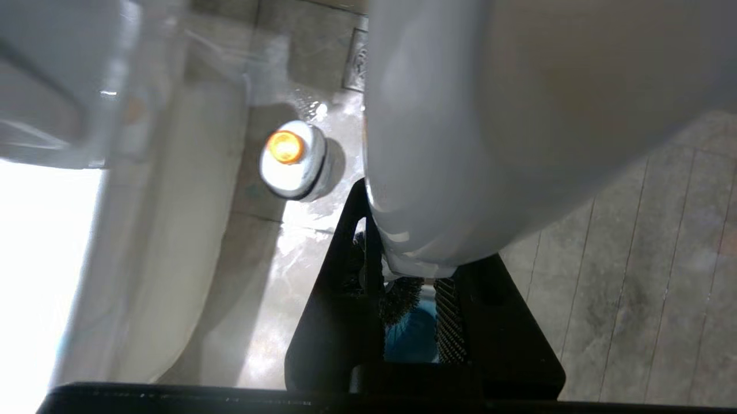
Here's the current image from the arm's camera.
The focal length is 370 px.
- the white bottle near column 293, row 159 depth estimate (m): 0.343
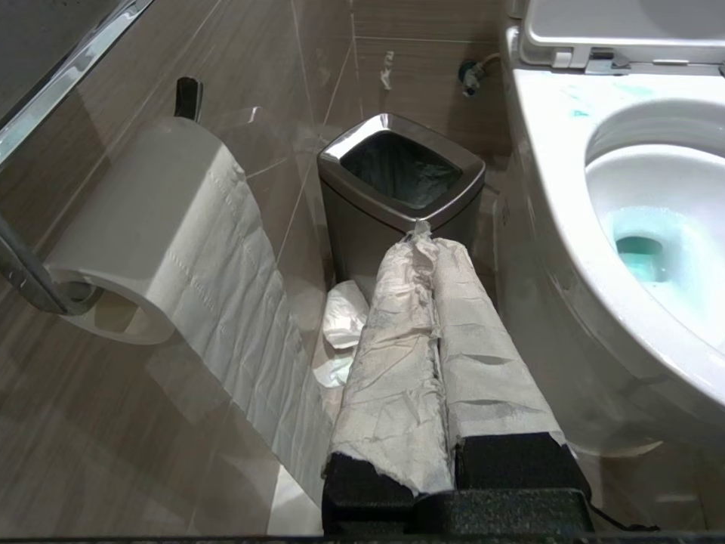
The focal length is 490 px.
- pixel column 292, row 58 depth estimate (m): 0.649
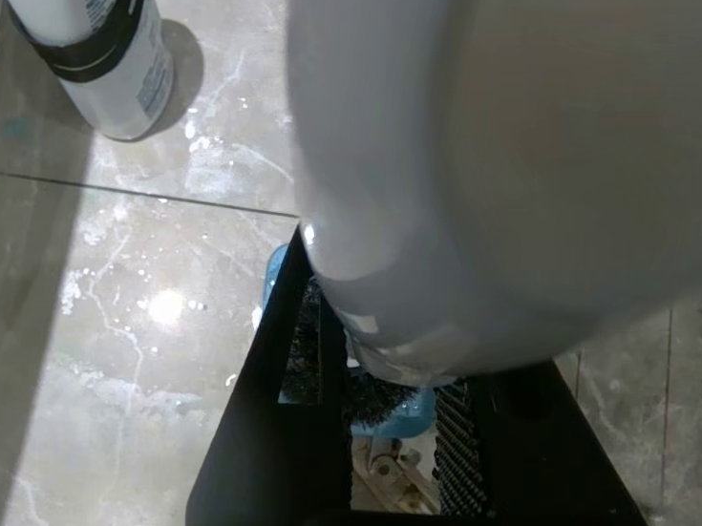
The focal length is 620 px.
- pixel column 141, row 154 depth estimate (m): 0.491
